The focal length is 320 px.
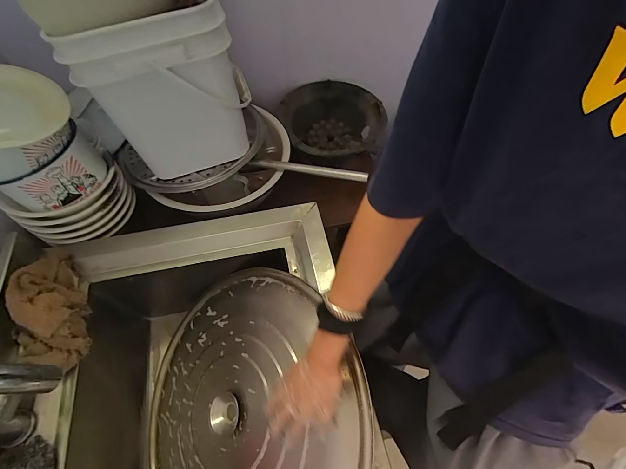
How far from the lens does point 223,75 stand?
1.700ft

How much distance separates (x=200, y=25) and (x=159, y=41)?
0.06 m

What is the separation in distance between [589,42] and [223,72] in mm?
485

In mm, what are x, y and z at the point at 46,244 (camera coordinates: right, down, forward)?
(-513, 18, 609)

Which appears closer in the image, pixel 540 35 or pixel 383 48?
pixel 540 35

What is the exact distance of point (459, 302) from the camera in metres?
0.39

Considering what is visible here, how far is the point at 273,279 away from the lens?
0.62 metres

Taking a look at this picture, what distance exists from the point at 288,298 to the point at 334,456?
24.9cm

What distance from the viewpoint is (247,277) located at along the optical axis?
0.66 m

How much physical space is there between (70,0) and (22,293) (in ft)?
1.52

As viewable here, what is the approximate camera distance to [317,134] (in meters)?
0.87

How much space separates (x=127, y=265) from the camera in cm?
61.0

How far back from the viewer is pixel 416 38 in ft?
3.25

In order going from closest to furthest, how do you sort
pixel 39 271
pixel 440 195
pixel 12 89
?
1. pixel 440 195
2. pixel 12 89
3. pixel 39 271

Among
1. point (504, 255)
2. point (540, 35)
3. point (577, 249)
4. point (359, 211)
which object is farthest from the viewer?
point (359, 211)

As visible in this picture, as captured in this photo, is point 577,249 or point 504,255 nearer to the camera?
point 577,249

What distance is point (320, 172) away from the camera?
0.66 m

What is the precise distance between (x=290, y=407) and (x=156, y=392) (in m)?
0.41

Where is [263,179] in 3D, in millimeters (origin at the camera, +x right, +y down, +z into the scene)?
(-118, -131, 754)

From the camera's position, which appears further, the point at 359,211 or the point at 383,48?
the point at 383,48

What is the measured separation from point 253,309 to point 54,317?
0.31 metres

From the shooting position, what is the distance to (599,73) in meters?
0.16

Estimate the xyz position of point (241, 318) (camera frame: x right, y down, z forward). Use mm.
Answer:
(-139, 162, 611)
